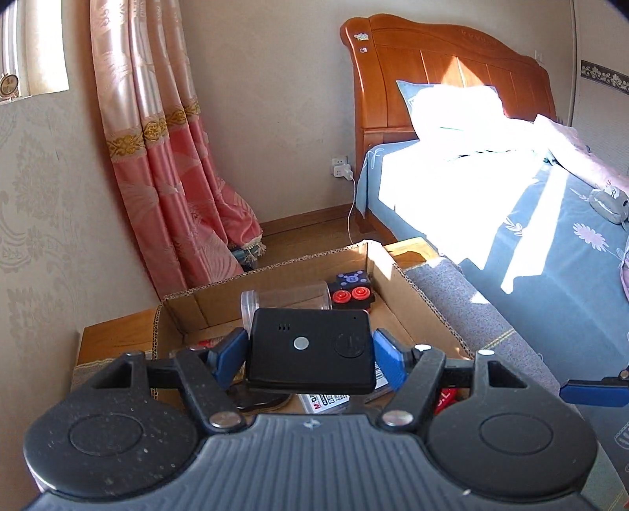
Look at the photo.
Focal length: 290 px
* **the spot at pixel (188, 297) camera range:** 0.294 metres.
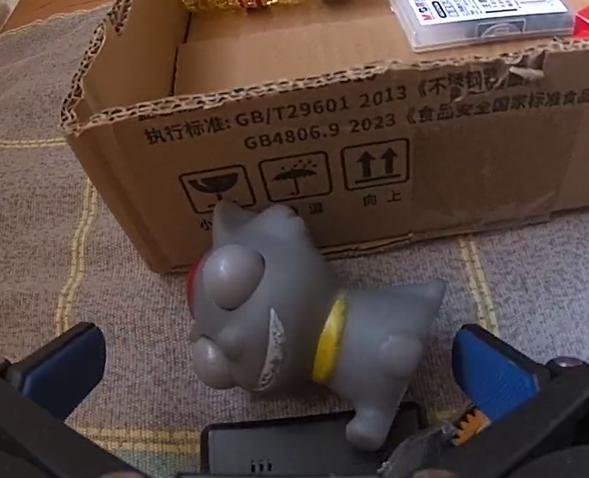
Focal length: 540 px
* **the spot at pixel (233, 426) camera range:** 0.156 metres.
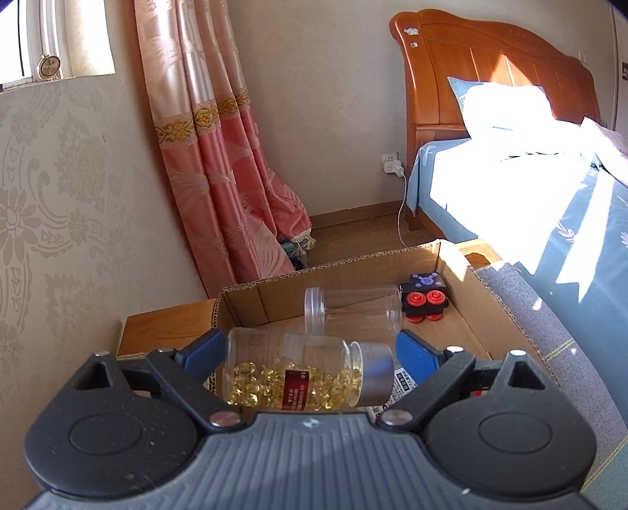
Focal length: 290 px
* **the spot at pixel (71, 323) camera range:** 0.252 metres.
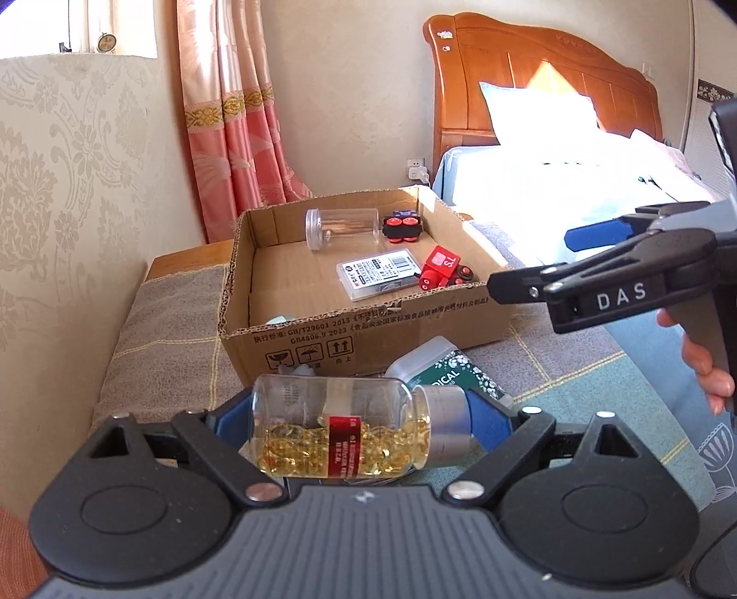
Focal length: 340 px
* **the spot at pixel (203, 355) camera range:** 0.321 metres.
